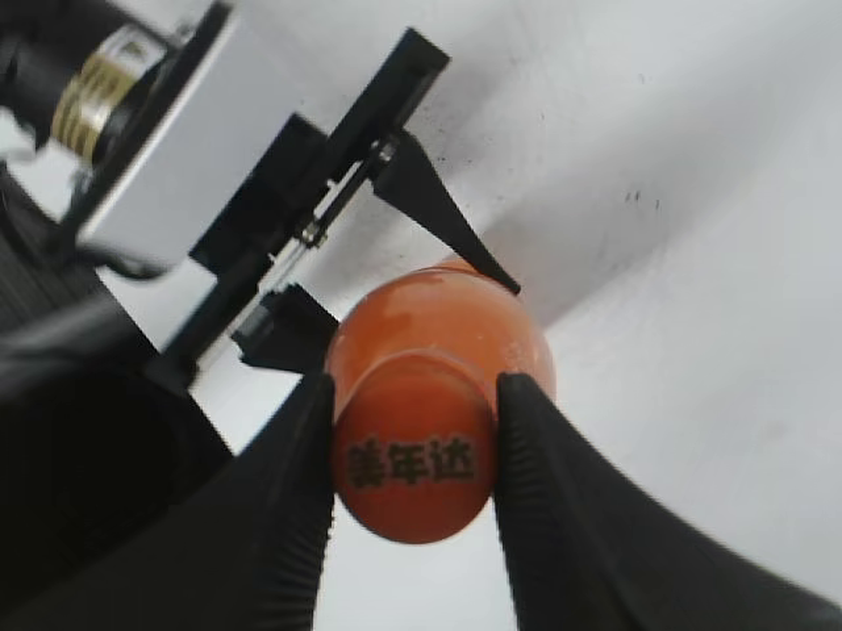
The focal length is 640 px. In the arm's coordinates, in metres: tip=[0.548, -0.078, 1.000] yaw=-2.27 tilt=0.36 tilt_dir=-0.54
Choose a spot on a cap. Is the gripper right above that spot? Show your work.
Cap: at (415, 460)
Spot straight below the gripper: (417, 426)
Error right in the picture ~ 0.000 m
Error up in the picture ~ -0.003 m
Picture right, in the arm's axes = (cos(yaw), sin(yaw)) = (cos(-2.27), sin(-2.27)) = (-0.644, -0.765)
Picture up, in the arm's axes = (-sin(yaw), cos(yaw)) = (0.765, -0.644)
Move = error right * picture right + error up * picture up = 0.000 * (-0.644, -0.765) + (-0.003) * (0.765, -0.644) = (-0.002, 0.002) m
New position = tip + move = (0.548, -0.078) + (-0.002, 0.002) = (0.546, -0.076) m
Distance to move = sqrt((-0.002)**2 + 0.002**2) = 0.003 m
Lined up (within 0.02 m)? 0.003 < 0.02, so yes
